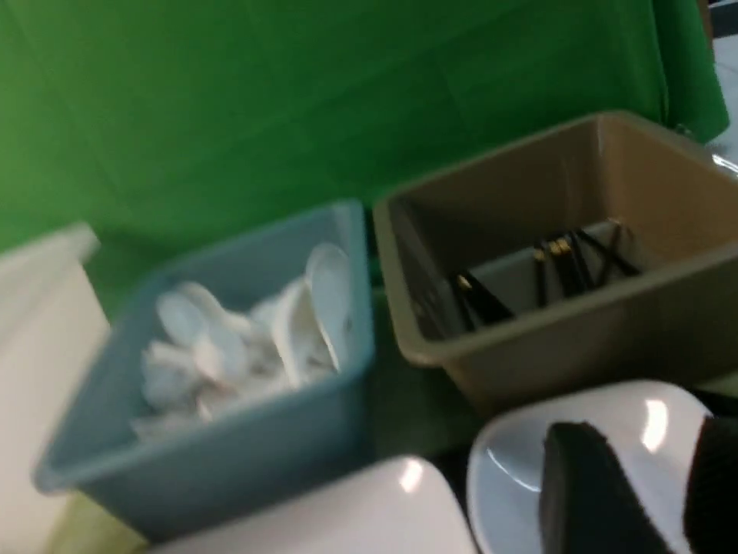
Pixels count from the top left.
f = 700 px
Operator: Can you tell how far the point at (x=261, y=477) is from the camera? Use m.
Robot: About 0.445 metres.
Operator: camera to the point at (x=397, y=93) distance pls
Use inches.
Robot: About 25.3 inches.
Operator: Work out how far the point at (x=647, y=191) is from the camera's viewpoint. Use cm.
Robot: About 56.7 centimetres.
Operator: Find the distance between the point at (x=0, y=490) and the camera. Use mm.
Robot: About 495 millimetres.
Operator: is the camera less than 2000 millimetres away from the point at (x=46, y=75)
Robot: Yes.
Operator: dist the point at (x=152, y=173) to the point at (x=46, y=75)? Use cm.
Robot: About 12.5 centimetres.
